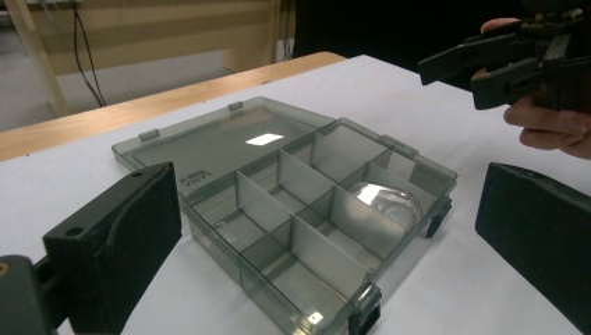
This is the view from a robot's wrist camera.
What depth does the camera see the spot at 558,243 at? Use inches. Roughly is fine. The camera is 3 in from the spot at 558,243.
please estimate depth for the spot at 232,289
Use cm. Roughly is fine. Roughly 21 cm from the viewpoint.
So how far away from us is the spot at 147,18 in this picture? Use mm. Roughly 1326 mm from the viewpoint.
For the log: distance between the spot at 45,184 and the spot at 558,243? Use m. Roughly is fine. approx 0.34 m
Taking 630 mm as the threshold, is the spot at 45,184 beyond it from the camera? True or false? False
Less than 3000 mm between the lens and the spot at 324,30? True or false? True
